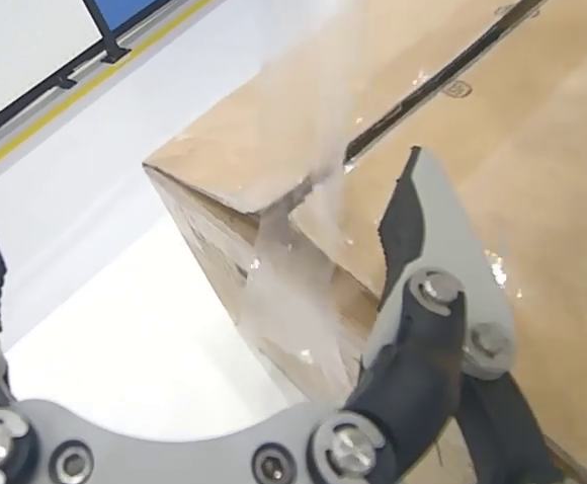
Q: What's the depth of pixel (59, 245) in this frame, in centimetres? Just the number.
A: 138.8
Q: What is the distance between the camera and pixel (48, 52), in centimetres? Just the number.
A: 193.3
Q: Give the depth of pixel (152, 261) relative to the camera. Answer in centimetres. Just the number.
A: 43.0
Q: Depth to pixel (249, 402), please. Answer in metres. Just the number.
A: 0.337
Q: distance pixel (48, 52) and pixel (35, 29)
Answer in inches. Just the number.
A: 4.7
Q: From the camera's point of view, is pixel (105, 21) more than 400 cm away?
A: No.
